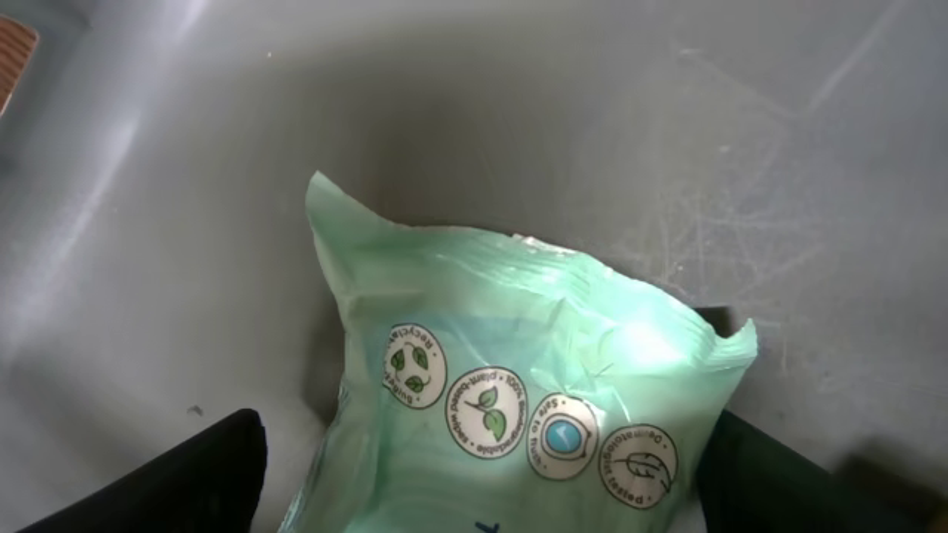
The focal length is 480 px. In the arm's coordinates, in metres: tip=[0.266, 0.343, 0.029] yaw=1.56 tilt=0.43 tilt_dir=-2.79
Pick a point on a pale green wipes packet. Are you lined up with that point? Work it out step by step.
Pale green wipes packet: pixel (517, 387)
Going straight down, the gripper lands at: (471, 438)
Offset right in the image ≈ 0.009 m
Offset up in the image ≈ 0.013 m
Image right, in the arm's axes = (cos(yaw), sin(yaw)) = (cos(1.56), sin(1.56)) = (0.011, 1.000)
Image up, in the arm's axes = (-sin(yaw), cos(yaw)) = (-1.000, 0.011)
Move = offset right × image right + offset up × image up = 0.009 × (0.011, 1.000) + 0.013 × (-1.000, 0.011) = (-0.013, 0.009) m
Target = tip + move = (0.266, 0.343) + (-0.013, 0.009) = (0.253, 0.352) m
Distance to move = √((-0.013)² + 0.009²) = 0.016 m
Lined up (within 0.02 m)? 0.016 < 0.02, so yes
